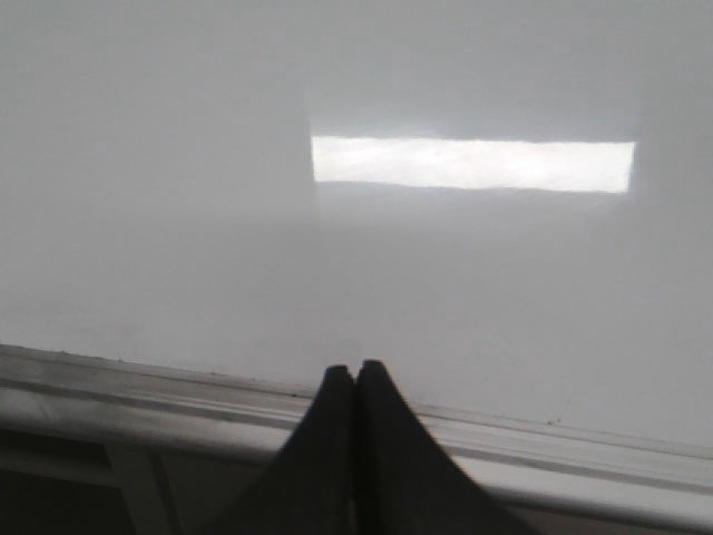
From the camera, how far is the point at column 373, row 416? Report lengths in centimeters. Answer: 9.0
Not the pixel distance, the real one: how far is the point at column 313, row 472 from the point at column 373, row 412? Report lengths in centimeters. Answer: 1.9
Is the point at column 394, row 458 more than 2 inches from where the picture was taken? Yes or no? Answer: yes
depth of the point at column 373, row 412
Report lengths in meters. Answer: 0.091
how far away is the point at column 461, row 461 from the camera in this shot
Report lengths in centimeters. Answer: 16.4
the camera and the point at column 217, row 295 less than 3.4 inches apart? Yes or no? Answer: no
